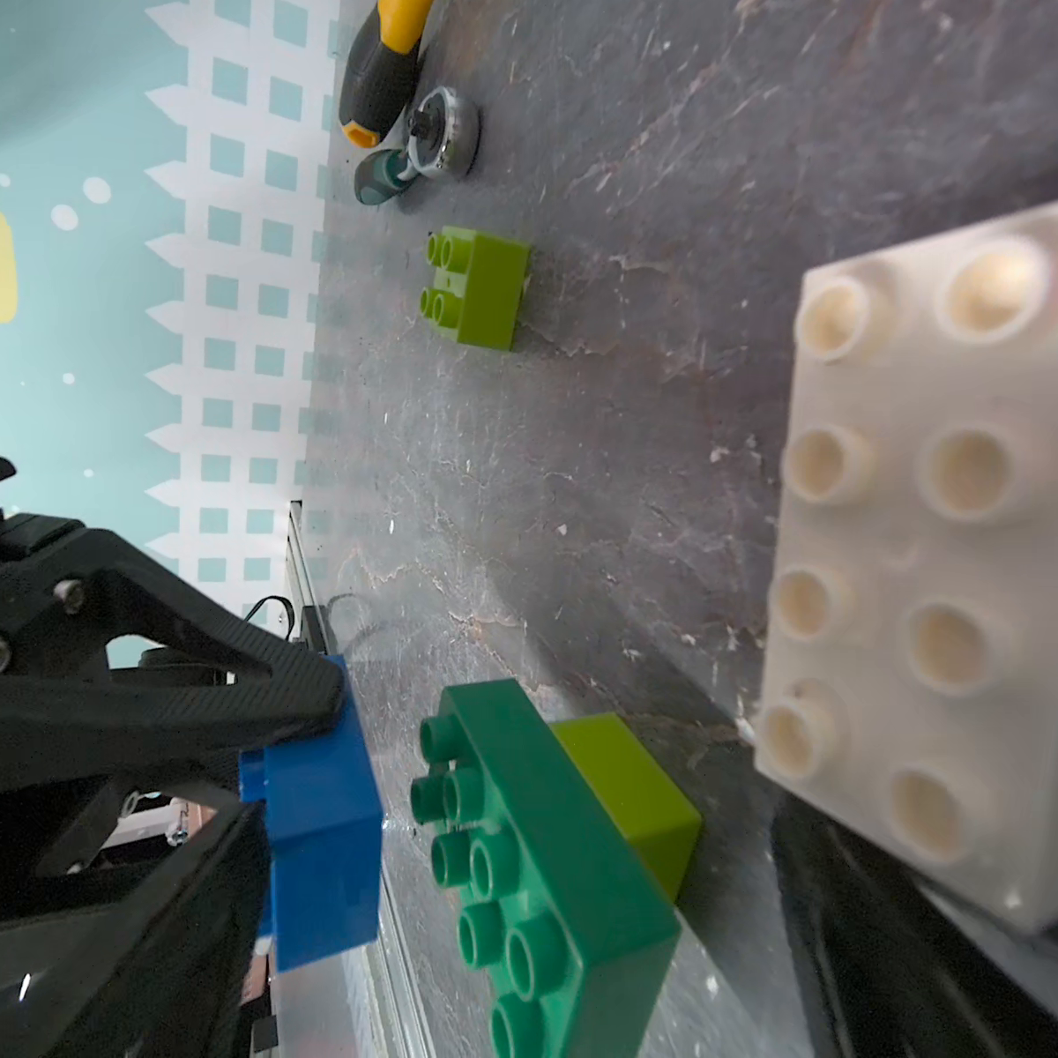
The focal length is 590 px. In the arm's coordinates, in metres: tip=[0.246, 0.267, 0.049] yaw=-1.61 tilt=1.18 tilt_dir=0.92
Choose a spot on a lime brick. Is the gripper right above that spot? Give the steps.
Lime brick: pixel (644, 802)
Where the gripper would land: (561, 839)
Offset right in the picture ≈ -0.009 m (as if seen from straight overhead; perspective puts the point's pixel right of the landing spot)
Offset up in the picture ≈ -0.001 m
Picture right, in the arm's axes = (cos(yaw), sin(yaw)) = (cos(-1.61), sin(-1.61)) = (-0.039, -0.999)
Picture up, in the arm's axes = (-sin(yaw), cos(yaw)) = (0.999, -0.039)
Move = offset right × picture right + offset up × picture up = -0.009 × (-0.039, -0.999) + (-0.001) × (0.999, -0.039) = (-0.001, 0.009) m
New position = tip + move = (0.246, 0.267) + (-0.001, 0.009) = (0.245, 0.276) m
Distance to move = √((-0.001)² + 0.009²) = 0.009 m
Lined up (within 0.02 m)? 0.009 < 0.02, so yes
